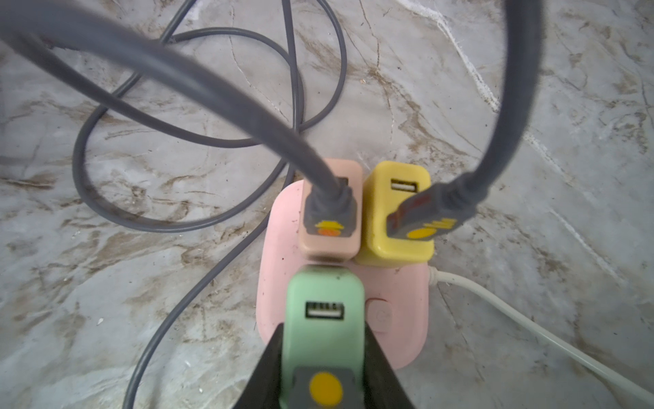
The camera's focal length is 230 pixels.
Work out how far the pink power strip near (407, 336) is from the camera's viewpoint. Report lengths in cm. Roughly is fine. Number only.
12
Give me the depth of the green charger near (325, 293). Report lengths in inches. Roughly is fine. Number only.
3
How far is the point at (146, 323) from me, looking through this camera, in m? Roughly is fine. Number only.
0.14
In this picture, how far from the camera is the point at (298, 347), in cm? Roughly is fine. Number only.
7
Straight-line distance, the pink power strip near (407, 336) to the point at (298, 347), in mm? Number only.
81
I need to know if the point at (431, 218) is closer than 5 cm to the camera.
no
